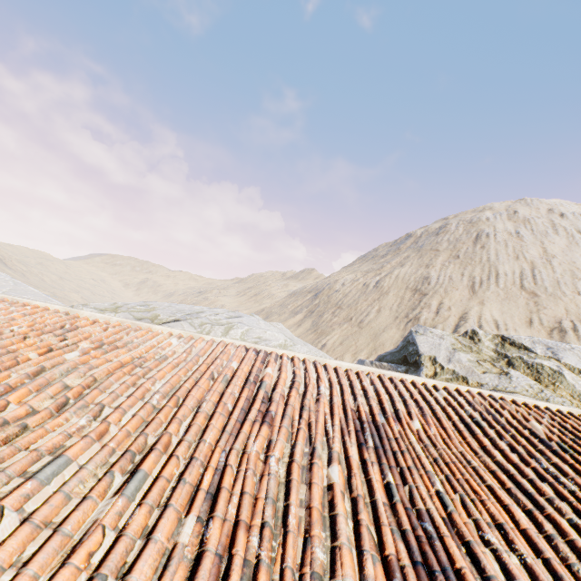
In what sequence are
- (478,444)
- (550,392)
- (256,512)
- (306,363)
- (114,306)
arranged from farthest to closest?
(114,306) → (550,392) → (306,363) → (478,444) → (256,512)

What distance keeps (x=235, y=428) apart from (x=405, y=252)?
224 feet

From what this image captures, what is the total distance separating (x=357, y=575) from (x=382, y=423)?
1.81 metres

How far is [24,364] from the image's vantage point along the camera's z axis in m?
3.28

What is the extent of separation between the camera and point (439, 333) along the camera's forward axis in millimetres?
15383

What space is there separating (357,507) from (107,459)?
202cm

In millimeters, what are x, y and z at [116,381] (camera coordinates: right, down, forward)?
(-2005, 1052, 3350)

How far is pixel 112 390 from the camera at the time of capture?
3193 mm

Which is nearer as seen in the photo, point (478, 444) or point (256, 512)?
point (256, 512)

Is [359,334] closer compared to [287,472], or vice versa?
[287,472]

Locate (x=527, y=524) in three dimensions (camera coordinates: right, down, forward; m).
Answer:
(1.95, 1.92, 2.38)

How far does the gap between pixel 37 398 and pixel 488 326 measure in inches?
1503

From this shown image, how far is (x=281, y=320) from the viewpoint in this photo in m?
55.6

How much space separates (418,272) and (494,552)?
52.5 meters

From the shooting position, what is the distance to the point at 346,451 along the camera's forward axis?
9.46ft

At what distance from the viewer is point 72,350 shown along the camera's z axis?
3.86 metres

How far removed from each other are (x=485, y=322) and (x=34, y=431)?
38856 millimetres

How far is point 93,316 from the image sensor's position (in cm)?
509

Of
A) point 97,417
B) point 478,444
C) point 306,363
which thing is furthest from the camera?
point 306,363

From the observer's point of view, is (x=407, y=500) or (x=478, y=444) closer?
(x=407, y=500)

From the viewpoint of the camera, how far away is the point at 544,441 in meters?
3.75

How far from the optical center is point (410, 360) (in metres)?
15.0

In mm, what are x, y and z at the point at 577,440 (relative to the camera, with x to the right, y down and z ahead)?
(3875, 2026, 3918)
